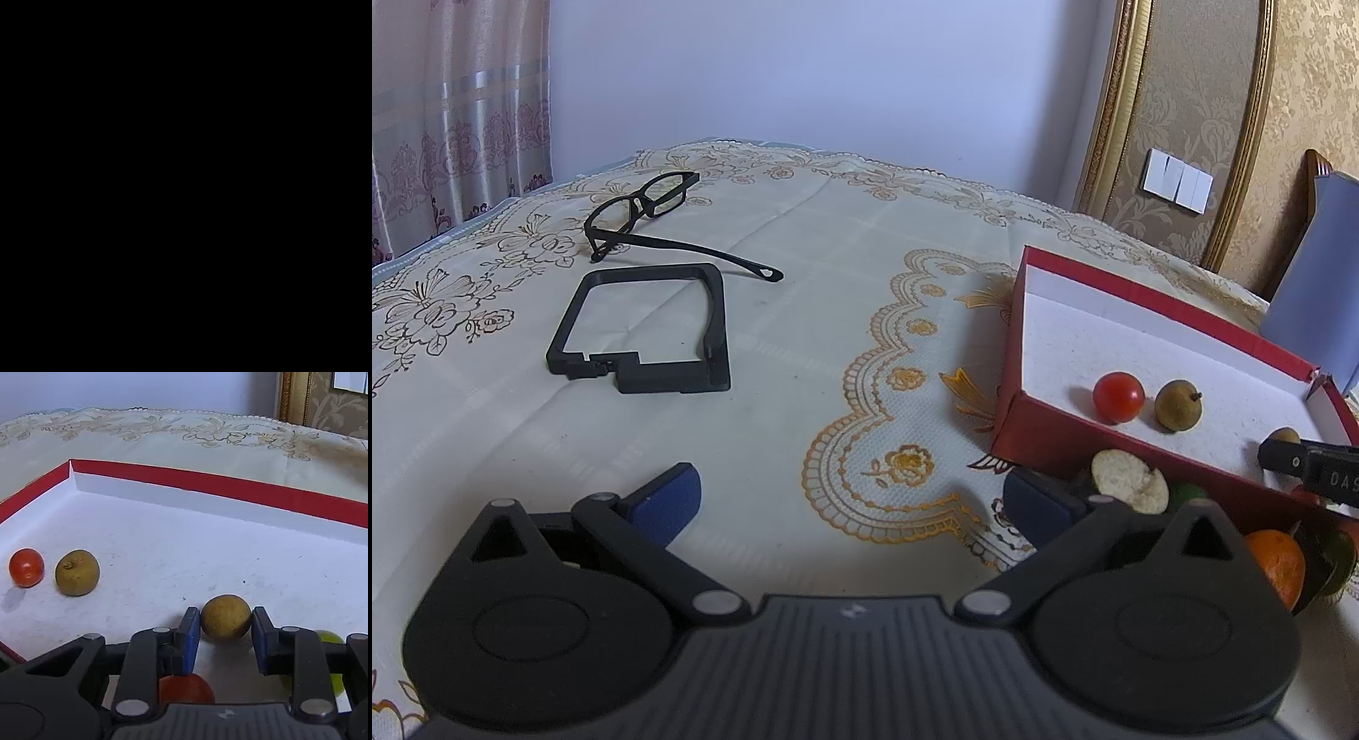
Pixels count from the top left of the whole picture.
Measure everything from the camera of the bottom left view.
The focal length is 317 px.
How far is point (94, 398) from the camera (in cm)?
82.5
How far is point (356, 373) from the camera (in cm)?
65.6
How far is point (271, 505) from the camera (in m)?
0.242
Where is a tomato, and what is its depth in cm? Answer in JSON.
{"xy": [25, 565], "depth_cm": 17.4}
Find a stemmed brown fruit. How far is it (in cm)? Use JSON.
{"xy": [77, 572], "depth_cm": 17.0}
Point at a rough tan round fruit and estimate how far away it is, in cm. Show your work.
Position in the image: (226, 617)
Edge pixels: (225, 594), (225, 642)
Size in the image = 642 - 594 = 48 px
Physical size: about 2.2 cm
Depth = focal length * physical size / size in the image = 317 * 2.2 / 48 = 14.5 cm
